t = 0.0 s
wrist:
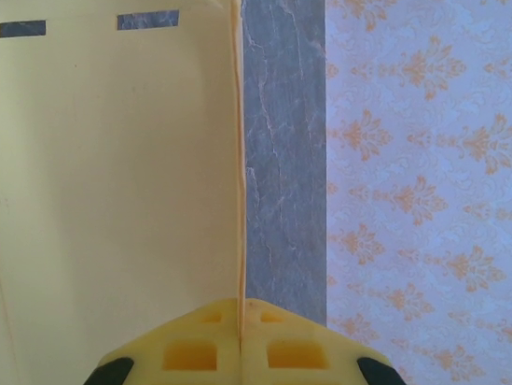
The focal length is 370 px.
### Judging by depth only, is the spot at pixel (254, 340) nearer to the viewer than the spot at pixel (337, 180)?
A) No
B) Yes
B

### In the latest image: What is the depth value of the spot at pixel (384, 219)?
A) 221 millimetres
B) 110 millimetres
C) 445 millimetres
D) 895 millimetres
C

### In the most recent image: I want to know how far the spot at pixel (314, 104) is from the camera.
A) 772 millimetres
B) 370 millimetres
B

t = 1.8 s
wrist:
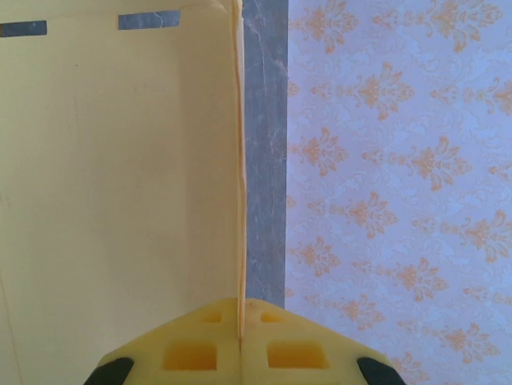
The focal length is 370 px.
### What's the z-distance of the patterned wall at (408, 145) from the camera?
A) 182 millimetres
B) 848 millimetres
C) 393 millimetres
C

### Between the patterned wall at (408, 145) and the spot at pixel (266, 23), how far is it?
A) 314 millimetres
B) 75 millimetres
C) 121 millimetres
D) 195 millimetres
D

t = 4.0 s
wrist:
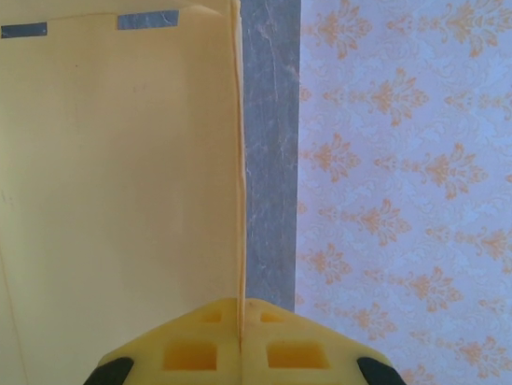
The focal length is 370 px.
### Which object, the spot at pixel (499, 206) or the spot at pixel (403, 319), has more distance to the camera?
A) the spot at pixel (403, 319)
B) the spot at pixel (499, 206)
A

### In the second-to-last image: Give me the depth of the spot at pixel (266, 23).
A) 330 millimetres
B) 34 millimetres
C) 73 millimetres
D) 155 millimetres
A

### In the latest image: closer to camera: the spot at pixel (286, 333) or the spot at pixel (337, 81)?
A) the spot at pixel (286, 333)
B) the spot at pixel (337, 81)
A

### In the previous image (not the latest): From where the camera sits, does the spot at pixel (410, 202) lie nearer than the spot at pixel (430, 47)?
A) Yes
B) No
B

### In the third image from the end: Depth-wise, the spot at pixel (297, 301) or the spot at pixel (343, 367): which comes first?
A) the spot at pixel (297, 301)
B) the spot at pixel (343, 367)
B

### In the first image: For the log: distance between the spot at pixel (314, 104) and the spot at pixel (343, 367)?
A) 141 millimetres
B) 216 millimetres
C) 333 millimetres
C

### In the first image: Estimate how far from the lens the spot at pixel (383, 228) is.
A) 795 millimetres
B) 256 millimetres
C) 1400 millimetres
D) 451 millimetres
D

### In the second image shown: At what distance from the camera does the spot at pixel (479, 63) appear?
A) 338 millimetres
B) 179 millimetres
A

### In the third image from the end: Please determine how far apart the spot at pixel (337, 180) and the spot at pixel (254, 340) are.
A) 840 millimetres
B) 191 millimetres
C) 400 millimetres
C

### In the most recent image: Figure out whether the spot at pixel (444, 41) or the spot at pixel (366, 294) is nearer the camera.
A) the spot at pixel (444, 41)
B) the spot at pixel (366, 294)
A

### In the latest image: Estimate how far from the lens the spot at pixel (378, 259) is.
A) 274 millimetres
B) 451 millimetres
B

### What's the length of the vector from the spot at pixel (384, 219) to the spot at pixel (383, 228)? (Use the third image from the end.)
13 millimetres

